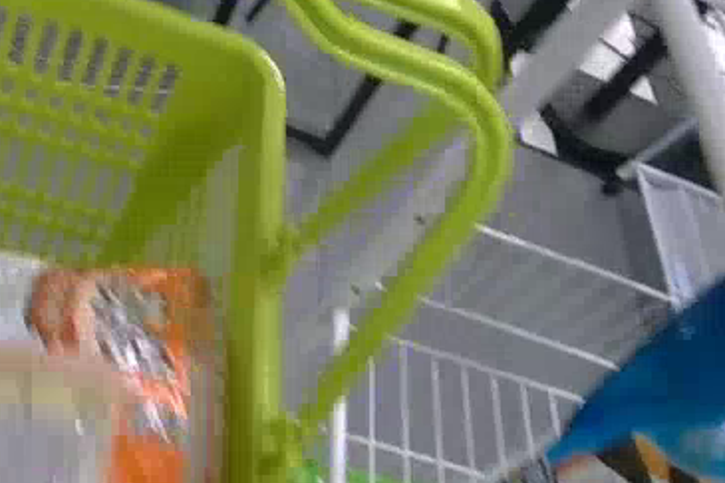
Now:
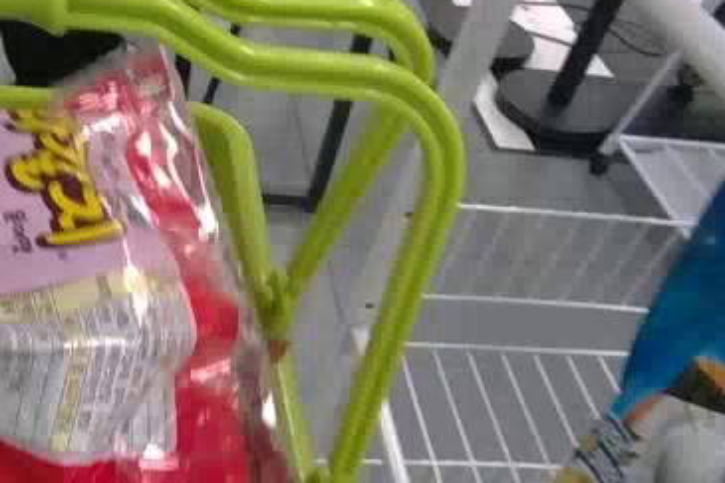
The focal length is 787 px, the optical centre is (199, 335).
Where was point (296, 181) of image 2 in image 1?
[320, 120]
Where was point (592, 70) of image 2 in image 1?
[637, 90]
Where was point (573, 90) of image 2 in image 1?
[612, 105]
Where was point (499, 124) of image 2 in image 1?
[532, 120]
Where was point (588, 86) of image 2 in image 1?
[627, 105]
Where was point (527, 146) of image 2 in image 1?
[550, 148]
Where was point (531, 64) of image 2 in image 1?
[584, 67]
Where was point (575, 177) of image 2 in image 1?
[585, 192]
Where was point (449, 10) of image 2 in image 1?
out of view
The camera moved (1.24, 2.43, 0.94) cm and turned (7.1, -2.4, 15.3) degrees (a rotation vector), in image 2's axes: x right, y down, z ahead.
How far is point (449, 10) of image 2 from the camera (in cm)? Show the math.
In image 1: out of view, so can't triangulate
Estimated depth ≈ 244.8 cm
